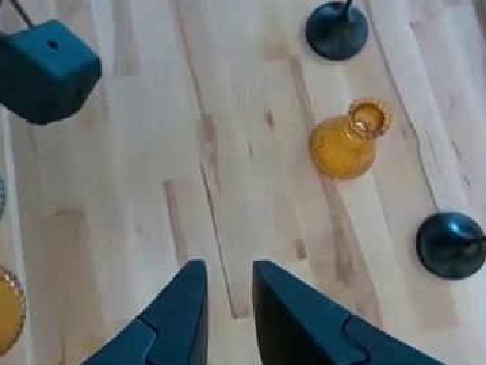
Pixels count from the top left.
the dark round holder seen at (336, 29) grasp width: 6.5 centimeters
